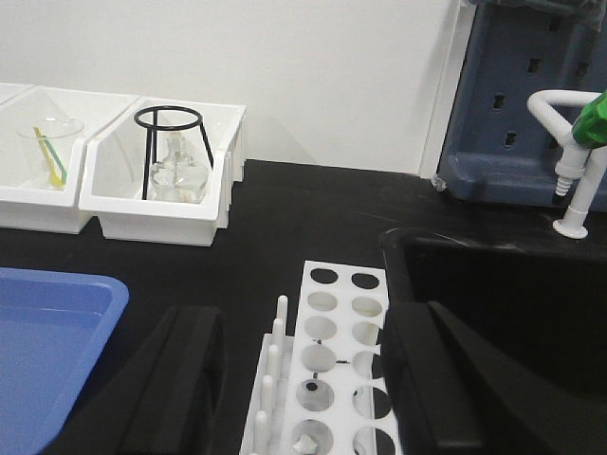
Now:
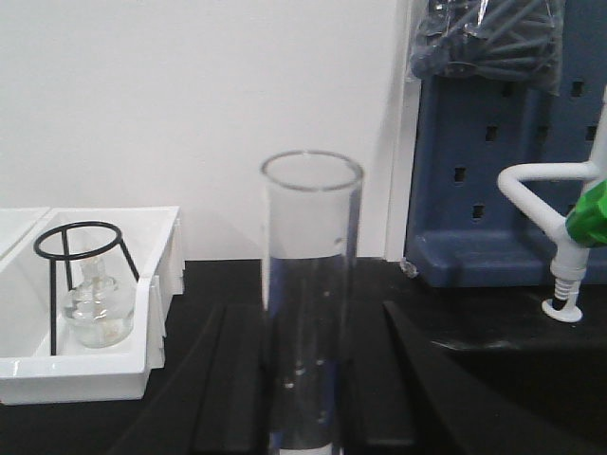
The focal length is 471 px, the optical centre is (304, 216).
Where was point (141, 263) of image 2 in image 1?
[211, 149]
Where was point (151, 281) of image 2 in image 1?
[225, 154]
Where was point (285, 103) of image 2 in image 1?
[347, 20]
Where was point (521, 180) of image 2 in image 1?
[550, 103]
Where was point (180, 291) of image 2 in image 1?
[240, 178]
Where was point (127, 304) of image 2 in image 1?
[200, 179]
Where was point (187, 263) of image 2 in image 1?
[246, 160]
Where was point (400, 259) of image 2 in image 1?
[432, 176]
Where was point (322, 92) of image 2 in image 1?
[382, 12]
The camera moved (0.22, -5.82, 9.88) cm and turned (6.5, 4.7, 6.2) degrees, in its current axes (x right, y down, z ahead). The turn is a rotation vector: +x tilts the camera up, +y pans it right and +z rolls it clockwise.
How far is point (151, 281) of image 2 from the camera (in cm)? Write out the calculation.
In image 1: (225, 154)
Lens distortion: small
With the camera's turn undone = (225, 154) rotated by (-6.5, -4.7, -6.2) degrees = (182, 218)
Shift in y = 218 - 281 = -63 px
Pixels from centre = 218 - 216 = 2 px
Depth = (focal length · move down - pixels from centre · move ahead) / shift = (471 · (-5.82) - 2 · 9.88) / (-63) = (-2741.22 - 19.76) / (-63) = -2760.98 / (-63) = 43.8 cm
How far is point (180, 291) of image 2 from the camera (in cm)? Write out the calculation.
In image 1: (240, 178)
Lens distortion: small
With the camera's turn undone = (240, 178) rotated by (-6.5, -4.7, -6.2) degrees = (199, 241)
Shift in y = 241 - 291 = -50 px
Pixels from centre = 241 - 216 = 25 px
Depth = (focal length · move down - pixels from centre · move ahead) / shift = (471 · (-5.82) - 25 · 9.88) / (-50) = (-2741.22 - 247) / (-50) = -2988.22 / (-50) = 59.8 cm
